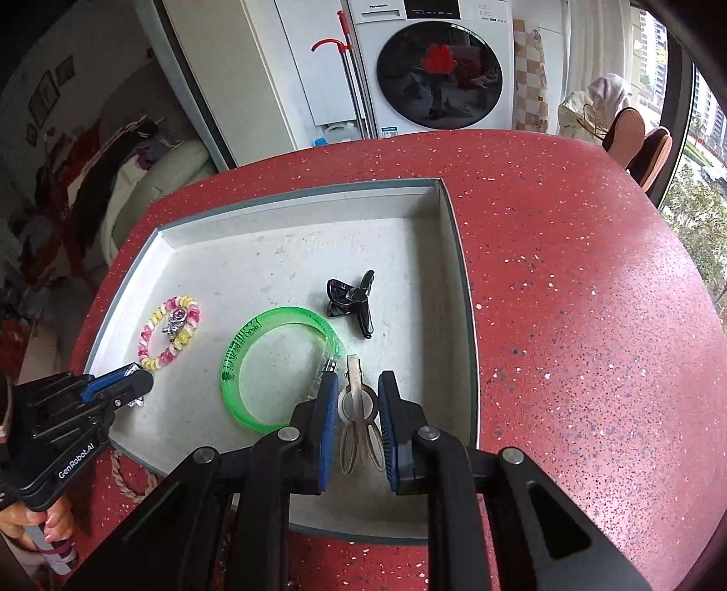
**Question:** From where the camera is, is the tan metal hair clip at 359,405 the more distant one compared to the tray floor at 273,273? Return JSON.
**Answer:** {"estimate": false}

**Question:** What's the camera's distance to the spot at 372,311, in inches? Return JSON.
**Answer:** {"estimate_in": 6.7}

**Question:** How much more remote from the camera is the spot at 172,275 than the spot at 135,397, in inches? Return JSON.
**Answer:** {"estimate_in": 3.5}

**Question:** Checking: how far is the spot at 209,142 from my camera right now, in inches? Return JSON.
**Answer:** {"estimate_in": 32.4}

